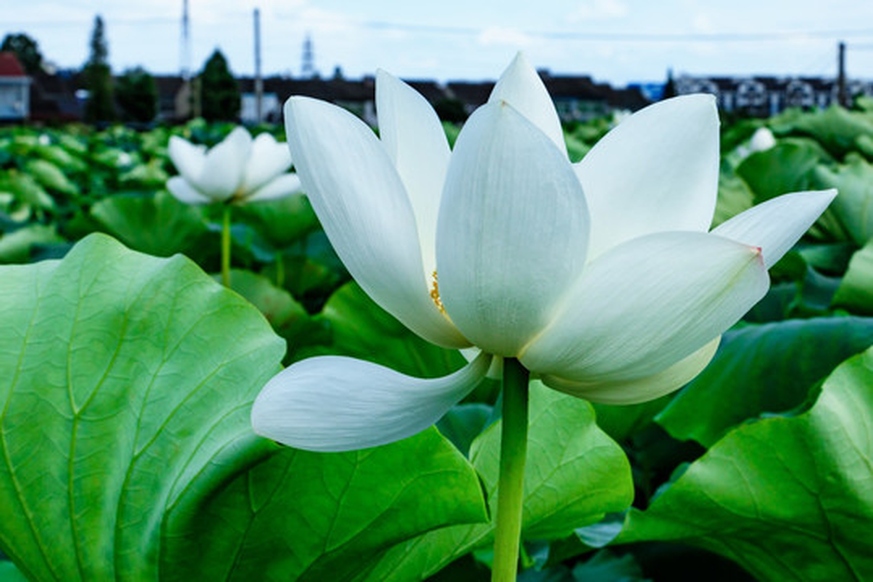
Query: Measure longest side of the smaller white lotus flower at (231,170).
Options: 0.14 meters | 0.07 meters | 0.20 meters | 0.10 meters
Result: 0.20 meters
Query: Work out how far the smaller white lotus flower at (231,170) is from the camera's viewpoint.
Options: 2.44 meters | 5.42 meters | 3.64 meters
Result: 2.44 meters
